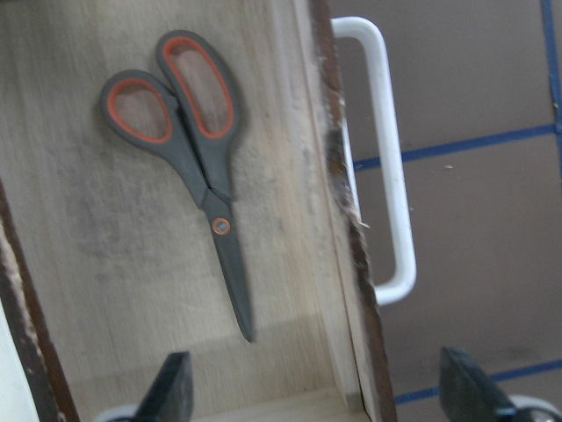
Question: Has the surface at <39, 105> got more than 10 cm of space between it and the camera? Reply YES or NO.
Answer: YES

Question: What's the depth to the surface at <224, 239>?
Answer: about 25.5 cm

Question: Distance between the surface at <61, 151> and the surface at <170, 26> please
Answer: about 10.0 cm

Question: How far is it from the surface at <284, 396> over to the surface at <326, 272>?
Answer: about 10.2 cm

